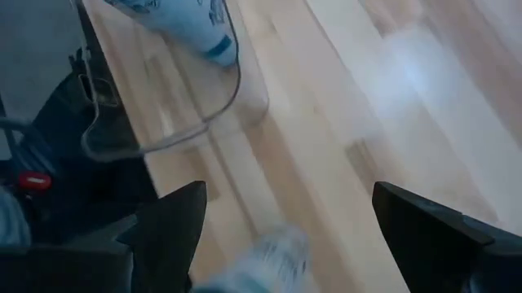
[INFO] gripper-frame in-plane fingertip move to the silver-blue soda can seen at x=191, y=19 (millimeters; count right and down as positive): (-73, -79)
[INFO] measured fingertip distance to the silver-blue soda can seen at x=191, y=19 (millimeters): 186
